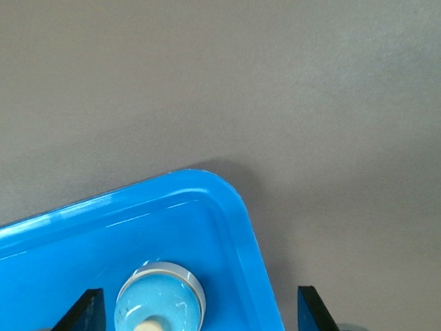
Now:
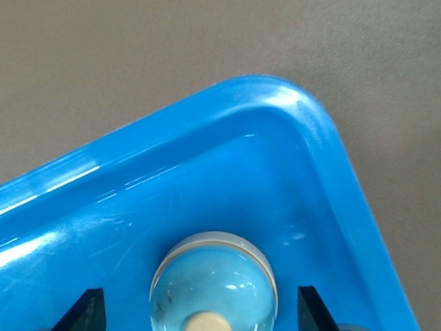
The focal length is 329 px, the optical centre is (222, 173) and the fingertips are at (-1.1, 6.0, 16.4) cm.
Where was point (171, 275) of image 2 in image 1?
[131, 292]
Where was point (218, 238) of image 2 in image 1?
[166, 269]
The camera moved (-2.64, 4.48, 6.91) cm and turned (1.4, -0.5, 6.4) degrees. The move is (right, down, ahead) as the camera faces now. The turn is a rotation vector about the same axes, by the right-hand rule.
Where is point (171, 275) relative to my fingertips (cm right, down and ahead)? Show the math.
Match in image 1: (131, 292)
Lens distortion: small
With the camera's turn undone = (131, 292) rotated by (-1.4, 0.5, -6.4) degrees = (148, 310)
Parallax in y = 310 - 275 = 35 px
Pixels from centre = 310 - 173 = 137 px
Depth = (focal length * move down - pixels from centre * move ahead) / parallax = (329 * 4.48 - 137 * 6.91) / 35 = (1473.92 - 946.67) / 35 = 527.25 / 35 = 15.1 cm
Right of the camera = (x - centre x) * depth / focal length = (171 - 222) * 15.1 / 329 = -2.3 cm
Down from the camera = (y - centre y) * depth / focal length = (275 - 173) * 15.1 / 329 = 4.7 cm
Offset = (right, down, depth) - fingertips = (-2.3, 4.7, 15.1) - (-1.1, 6.0, 16.4) = (-1.2, -1.3, -1.3) cm
Would closing now pinch that exact spot? maybe
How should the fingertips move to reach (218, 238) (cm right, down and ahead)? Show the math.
Match in image 1: (166, 269)
Lens distortion: small
With the camera's turn undone = (166, 269) rotated by (-1.4, 0.5, -6.4) degrees = (180, 283)
Parallax in y = 283 - 238 = 45 px
Pixels from centre = 283 - 173 = 110 px
Depth = (focal length * move down - pixels from centre * move ahead) / parallax = (329 * 4.48 - 110 * 6.91) / 45 = (1473.92 - 760.1) / 45 = 713.82 / 45 = 15.9 cm
Right of the camera = (x - centre x) * depth / focal length = (218 - 222) * 15.9 / 329 = -0.2 cm
Down from the camera = (y - centre y) * depth / focal length = (238 - 173) * 15.9 / 329 = 3.1 cm
Offset = (right, down, depth) - fingertips = (-0.2, 3.1, 15.9) - (-1.1, 6.0, 16.4) = (0.9, -2.9, -0.5) cm
Would closing now pinch that exact spot? no
